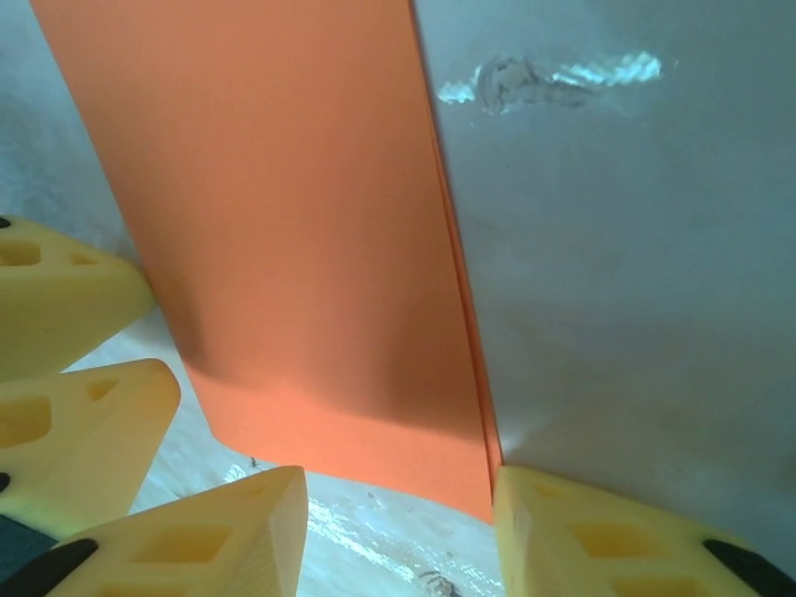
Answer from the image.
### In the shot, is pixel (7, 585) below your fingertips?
Yes.

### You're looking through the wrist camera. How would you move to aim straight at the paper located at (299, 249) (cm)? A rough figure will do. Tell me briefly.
Needs 2 centimeters left and 4 centimeters up to point at the paper located at (299, 249).

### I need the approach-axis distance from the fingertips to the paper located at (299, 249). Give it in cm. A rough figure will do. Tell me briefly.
2 centimeters along the approach axis.

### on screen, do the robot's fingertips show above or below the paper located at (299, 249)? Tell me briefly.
In the photo, the robot's fingertips are below the paper located at (299, 249).

